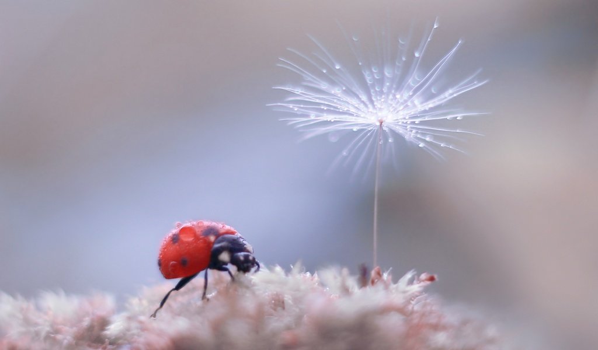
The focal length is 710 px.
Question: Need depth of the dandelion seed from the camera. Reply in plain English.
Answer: The camera's distance to the dandelion seed comes out to 48 mm.

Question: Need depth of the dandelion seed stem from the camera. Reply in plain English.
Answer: The camera's distance to the dandelion seed stem comes out to 43 mm.

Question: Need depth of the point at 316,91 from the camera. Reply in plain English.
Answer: The camera's distance to the point at 316,91 comes out to 51 mm.

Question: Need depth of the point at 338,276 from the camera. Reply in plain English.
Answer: The camera's distance to the point at 338,276 comes out to 40 mm.

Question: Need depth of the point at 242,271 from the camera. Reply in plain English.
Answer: The camera's distance to the point at 242,271 comes out to 41 mm.

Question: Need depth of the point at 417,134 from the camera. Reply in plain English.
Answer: The camera's distance to the point at 417,134 comes out to 47 mm.

